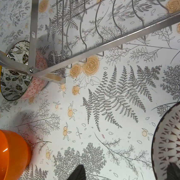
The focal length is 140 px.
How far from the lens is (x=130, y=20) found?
247mm

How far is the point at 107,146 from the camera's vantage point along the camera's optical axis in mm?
234

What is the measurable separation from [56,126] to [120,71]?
0.174 m

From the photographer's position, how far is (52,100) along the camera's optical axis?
1.110ft

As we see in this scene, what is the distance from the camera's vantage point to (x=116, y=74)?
0.246 m

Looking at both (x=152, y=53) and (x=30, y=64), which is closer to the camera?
(x=152, y=53)

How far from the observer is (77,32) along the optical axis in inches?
12.84

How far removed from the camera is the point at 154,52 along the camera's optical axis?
0.209m

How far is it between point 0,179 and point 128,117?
29.4cm

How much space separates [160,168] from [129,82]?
5.06 inches

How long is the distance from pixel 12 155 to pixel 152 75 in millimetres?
280

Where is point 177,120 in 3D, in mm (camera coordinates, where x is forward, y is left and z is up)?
(144, -100, -33)

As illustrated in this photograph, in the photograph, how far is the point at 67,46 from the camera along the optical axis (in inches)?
13.13

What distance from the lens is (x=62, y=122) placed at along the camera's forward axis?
30.9 cm

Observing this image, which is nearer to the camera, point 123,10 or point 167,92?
point 167,92

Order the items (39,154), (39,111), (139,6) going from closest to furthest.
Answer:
(139,6) → (39,154) → (39,111)

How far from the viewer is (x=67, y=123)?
30.0cm

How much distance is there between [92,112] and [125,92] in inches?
2.88

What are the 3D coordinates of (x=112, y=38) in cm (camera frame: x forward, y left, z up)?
(26.3, -4.5, 9.0)

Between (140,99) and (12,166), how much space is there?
0.837 ft

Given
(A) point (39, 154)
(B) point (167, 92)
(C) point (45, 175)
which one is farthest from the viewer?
(A) point (39, 154)

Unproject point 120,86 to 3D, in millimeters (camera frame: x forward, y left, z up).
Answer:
(238, -53, 6)

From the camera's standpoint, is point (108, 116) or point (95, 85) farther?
point (95, 85)
